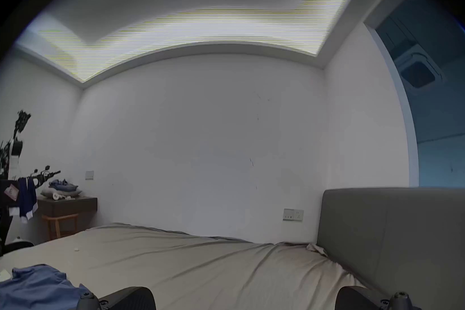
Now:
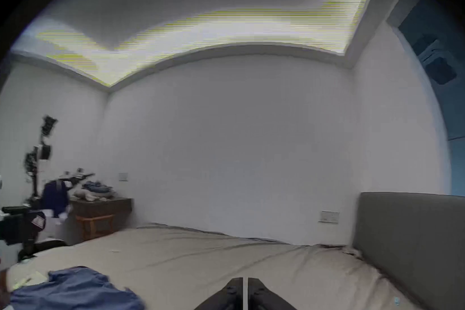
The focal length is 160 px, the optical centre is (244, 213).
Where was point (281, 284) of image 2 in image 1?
[237, 281]
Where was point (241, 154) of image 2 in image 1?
[204, 152]
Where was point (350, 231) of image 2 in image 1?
[315, 228]
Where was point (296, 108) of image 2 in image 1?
[261, 107]
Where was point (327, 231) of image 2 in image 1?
[291, 229]
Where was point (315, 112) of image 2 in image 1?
[280, 112]
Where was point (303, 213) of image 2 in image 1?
[265, 211]
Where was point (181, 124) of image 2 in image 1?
[148, 121]
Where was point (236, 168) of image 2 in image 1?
[198, 166]
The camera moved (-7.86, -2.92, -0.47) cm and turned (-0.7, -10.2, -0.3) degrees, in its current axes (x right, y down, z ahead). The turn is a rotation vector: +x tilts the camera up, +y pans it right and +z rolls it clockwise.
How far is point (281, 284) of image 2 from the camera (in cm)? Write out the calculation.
Same point in image 1: (237, 281)
Lens distortion: too large to triangulate
Estimated depth: about 66.9 cm
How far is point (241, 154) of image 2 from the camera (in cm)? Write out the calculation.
Same point in image 1: (204, 152)
Lens distortion: small
With the camera's turn undone = (204, 152) rotated by (0.7, 10.2, 0.3) degrees = (233, 151)
Parallax in x = 233 - 241 = -8 px, too small to triangulate
Estimated depth: about 127.8 cm
